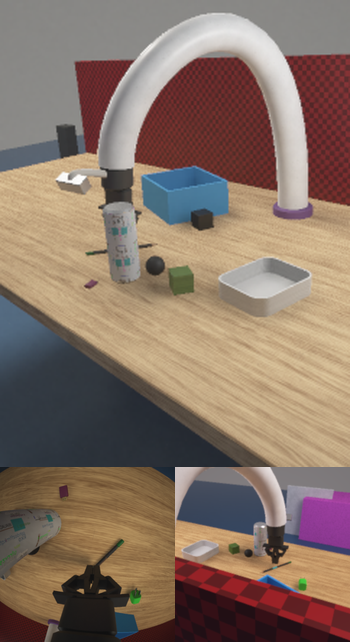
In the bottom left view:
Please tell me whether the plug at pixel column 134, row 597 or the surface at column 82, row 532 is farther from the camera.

the plug at pixel column 134, row 597

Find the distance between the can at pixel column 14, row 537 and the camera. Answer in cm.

5.1 centimeters

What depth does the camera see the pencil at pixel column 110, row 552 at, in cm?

15.7 centimeters

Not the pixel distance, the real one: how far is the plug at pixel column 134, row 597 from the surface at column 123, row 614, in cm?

13.5 centimeters

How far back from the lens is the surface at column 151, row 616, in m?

0.289 meters

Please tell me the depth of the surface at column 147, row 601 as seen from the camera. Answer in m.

0.230 meters

